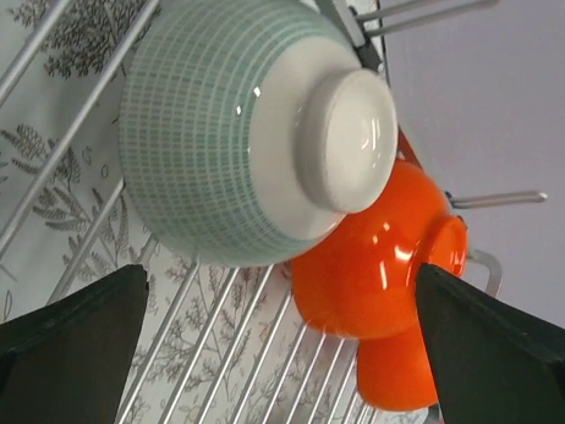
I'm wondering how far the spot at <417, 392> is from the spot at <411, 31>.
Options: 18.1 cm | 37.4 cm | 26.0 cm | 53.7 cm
26.0 cm
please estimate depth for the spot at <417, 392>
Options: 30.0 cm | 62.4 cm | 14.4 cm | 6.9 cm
30.0 cm
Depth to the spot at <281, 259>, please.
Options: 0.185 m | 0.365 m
0.185 m
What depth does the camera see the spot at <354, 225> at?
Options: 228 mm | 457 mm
228 mm
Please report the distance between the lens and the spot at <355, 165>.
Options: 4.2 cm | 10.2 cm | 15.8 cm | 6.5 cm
15.8 cm
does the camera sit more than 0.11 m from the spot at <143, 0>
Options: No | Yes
Yes
